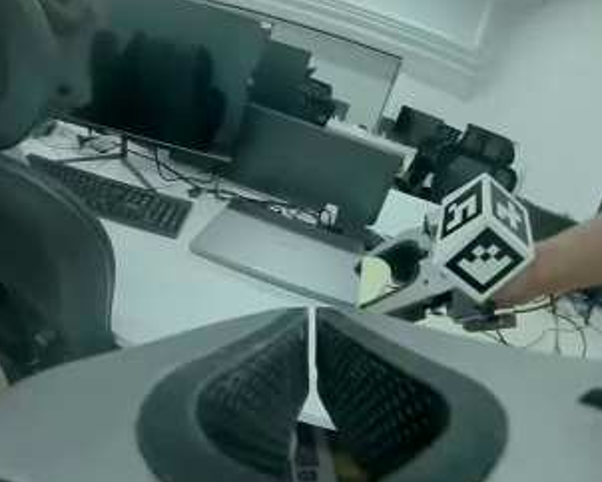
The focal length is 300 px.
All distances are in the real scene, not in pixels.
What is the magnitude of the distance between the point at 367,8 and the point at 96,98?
9.484 ft

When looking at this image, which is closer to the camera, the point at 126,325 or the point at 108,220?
the point at 126,325

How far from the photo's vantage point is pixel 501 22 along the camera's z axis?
235.3cm

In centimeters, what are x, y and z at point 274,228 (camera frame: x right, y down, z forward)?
(-6.3, -2.9, 71.5)

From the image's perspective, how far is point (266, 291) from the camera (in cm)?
56.2

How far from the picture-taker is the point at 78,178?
1.964 ft

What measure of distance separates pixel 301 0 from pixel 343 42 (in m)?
0.767

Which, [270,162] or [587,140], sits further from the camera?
[587,140]

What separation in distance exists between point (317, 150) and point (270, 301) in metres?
0.445

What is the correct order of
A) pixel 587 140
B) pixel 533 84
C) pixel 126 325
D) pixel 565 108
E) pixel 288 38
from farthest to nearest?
pixel 288 38
pixel 533 84
pixel 565 108
pixel 587 140
pixel 126 325

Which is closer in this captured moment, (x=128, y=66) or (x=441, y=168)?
(x=128, y=66)

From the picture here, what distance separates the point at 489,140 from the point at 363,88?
2.320m

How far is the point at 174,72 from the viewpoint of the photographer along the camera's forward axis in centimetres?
59.2

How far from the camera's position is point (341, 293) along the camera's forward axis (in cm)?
59.9

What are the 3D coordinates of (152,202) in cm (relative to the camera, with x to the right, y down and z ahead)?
(-33.5, -7.6, 64.0)

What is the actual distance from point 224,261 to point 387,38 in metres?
3.269

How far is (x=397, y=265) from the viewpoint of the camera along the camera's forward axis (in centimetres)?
37.7

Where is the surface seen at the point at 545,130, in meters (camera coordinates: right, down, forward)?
(1.959, -0.764, 1.874)

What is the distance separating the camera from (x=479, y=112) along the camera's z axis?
2.933 metres

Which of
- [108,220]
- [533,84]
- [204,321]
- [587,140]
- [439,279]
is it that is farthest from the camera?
[533,84]

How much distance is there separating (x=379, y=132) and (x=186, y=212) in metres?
3.290

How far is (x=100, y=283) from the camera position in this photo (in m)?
0.246

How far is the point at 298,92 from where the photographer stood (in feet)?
2.922
